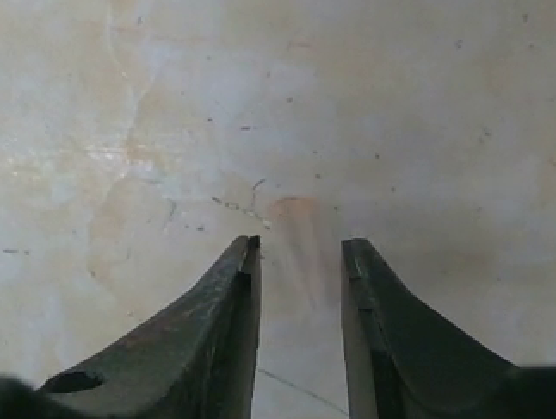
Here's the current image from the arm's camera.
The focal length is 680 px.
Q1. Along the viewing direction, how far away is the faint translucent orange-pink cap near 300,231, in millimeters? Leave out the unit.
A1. 169

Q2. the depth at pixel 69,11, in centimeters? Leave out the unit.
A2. 14.9

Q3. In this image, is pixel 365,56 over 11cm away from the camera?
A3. yes

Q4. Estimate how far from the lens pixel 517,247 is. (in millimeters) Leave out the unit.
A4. 169

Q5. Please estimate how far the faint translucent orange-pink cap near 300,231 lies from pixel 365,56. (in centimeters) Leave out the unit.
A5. 4.6

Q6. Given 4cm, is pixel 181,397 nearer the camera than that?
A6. no

